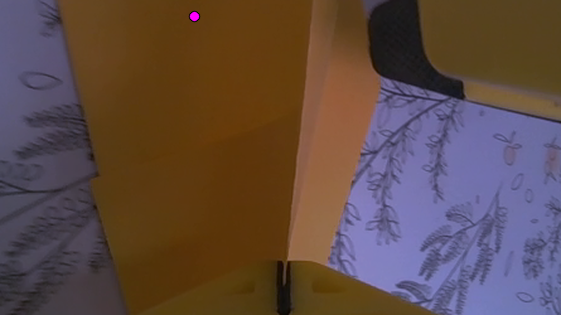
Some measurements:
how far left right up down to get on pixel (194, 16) 2.1 cm to the left, 3.9 cm up
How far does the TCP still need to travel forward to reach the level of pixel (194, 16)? 4.6 cm
